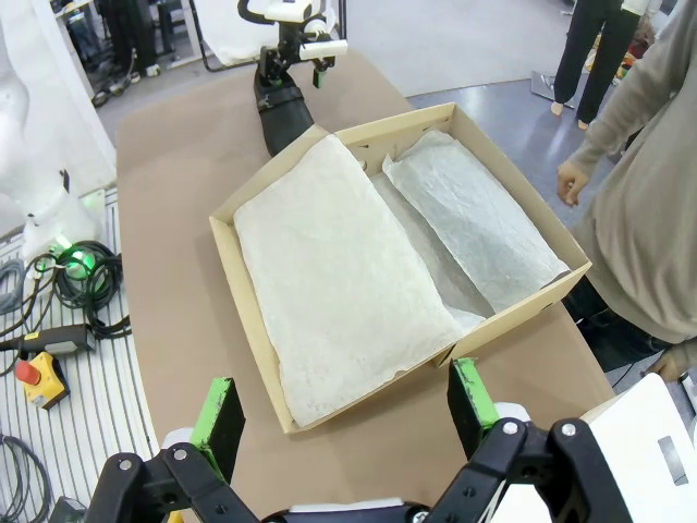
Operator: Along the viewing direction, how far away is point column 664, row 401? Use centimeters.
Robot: roughly 31.7 cm
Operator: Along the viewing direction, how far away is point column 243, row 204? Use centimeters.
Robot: roughly 57.2 cm
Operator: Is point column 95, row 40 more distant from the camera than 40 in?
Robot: yes
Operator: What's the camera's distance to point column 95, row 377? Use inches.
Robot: roughly 23.7 in
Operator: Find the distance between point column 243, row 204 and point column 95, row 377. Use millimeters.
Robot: roughly 427 mm
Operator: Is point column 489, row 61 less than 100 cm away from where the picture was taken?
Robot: no
